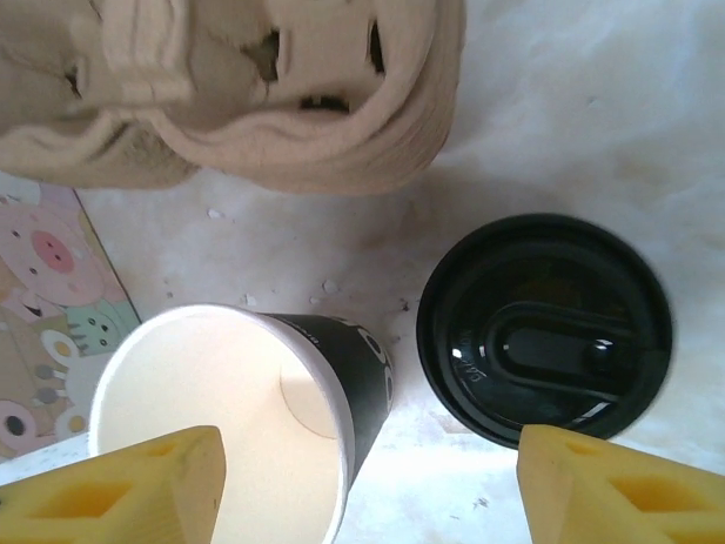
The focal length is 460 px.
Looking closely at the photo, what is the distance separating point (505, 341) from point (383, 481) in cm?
10.9

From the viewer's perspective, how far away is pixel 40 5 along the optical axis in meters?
0.212

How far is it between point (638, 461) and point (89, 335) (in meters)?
0.253

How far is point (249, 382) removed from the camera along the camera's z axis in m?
0.218

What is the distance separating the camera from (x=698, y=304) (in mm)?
191

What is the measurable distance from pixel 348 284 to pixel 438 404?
74 mm

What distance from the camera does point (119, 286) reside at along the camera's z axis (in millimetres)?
281

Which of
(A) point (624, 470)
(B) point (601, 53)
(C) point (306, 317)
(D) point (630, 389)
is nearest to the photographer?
(A) point (624, 470)

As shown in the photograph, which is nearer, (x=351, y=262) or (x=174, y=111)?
(x=174, y=111)

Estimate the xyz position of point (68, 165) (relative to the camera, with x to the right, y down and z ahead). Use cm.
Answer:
(-11.2, -4.1, 17.7)

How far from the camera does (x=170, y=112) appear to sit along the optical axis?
16.1 centimetres

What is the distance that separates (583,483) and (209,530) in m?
0.068

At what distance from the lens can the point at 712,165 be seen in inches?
7.46

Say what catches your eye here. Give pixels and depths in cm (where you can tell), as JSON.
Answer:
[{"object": "coffee cup", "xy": [268, 445]}, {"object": "cardboard carrier", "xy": [262, 92], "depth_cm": 19.0}]

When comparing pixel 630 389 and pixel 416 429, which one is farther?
pixel 416 429

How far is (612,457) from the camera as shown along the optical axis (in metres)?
0.074

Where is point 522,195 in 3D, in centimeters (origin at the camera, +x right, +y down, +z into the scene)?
(7.4, -3.5, 21.3)

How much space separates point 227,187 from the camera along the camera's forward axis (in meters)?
0.260
